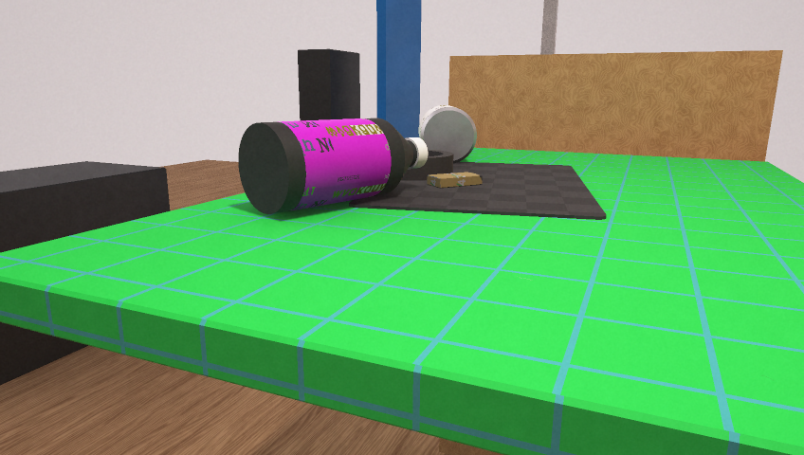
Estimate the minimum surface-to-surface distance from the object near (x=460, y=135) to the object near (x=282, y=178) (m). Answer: Approx. 0.176 metres
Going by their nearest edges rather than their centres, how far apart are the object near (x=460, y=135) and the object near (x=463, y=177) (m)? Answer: Approx. 0.140 metres
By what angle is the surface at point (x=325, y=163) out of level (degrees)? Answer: Approx. 82°
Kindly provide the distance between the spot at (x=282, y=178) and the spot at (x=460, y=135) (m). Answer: Approx. 0.366 metres
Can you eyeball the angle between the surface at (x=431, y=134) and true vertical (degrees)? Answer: Approx. 0°
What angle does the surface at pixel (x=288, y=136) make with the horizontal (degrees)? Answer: Approx. 42°
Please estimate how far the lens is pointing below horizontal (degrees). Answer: Approx. 14°
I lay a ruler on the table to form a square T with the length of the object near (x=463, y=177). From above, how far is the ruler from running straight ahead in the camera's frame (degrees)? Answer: Approx. 28°
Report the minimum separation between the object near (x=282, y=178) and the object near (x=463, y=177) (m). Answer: Approx. 0.022 metres
